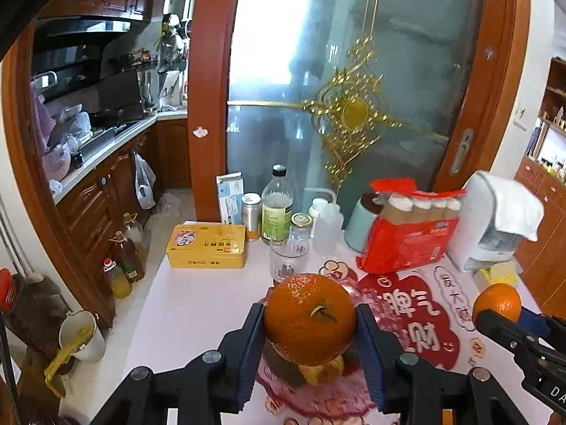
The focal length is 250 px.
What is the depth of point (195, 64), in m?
0.385
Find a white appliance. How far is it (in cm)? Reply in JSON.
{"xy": [500, 213], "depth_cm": 47.5}
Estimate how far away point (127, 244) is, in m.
1.191
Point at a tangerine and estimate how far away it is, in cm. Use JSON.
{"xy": [309, 317], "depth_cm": 10.4}
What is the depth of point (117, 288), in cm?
112.0
